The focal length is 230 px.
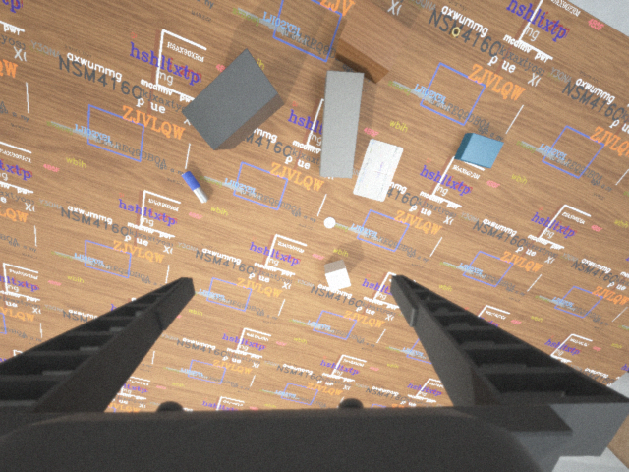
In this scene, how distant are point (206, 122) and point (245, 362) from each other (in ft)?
1.575

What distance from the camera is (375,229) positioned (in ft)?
1.339

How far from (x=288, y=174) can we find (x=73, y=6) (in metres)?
0.331

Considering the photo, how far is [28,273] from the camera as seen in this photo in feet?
1.408

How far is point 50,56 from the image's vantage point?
12.24 inches

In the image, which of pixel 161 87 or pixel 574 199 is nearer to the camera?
pixel 161 87

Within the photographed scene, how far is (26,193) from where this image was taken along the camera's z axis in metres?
0.376

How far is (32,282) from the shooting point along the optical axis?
436mm

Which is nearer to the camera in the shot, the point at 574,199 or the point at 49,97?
the point at 49,97

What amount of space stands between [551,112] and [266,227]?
0.466 m

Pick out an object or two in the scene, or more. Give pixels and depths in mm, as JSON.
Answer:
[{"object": "coin", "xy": [329, 222], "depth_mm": 400}, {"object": "cube", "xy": [336, 274], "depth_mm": 399}, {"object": "card", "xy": [377, 170], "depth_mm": 371}, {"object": "block", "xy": [233, 104], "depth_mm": 267}, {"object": "battery", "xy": [196, 187], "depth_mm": 363}]

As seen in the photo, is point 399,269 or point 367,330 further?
point 367,330

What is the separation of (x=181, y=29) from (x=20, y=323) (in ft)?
2.068

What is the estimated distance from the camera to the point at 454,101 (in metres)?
0.338

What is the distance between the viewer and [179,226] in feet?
1.314

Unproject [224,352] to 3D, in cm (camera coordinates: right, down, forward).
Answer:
(-19.4, 25.2, 50.7)

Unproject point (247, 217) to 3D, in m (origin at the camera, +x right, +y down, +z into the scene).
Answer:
(-0.114, -0.031, 0.397)

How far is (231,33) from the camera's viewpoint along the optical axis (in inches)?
12.01
